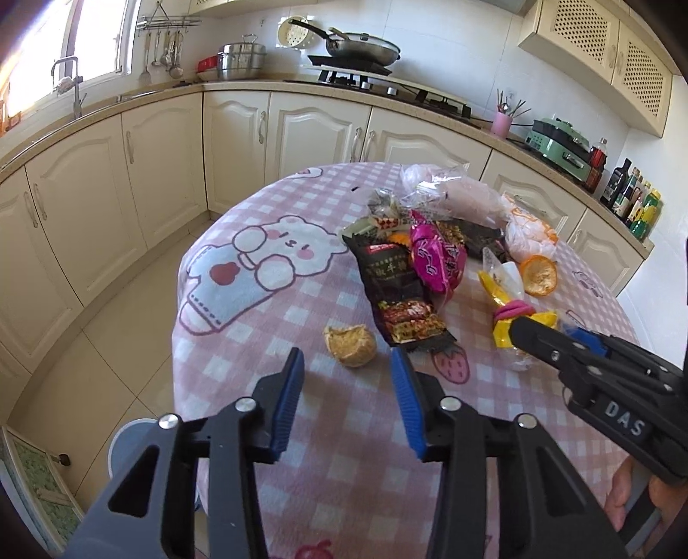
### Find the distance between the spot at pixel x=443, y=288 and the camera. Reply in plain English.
Relative to the camera, the spot at pixel x=443, y=288 sits at a depth of 151 mm.

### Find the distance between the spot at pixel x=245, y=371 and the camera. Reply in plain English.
Relative to the camera, the spot at pixel x=245, y=371 sits at a depth of 119 mm.

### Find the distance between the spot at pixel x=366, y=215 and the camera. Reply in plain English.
Relative to the camera, the spot at pixel x=366, y=215 sits at a depth of 247 mm.

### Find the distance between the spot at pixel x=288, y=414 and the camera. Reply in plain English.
Relative to the camera, the spot at pixel x=288, y=414 sits at a depth of 83 mm.

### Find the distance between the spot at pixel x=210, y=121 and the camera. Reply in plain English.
Relative to the camera, the spot at pixel x=210, y=121 sits at a depth of 934 mm.

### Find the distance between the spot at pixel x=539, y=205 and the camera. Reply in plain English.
Relative to the camera, the spot at pixel x=539, y=205 sits at a depth of 681 mm.

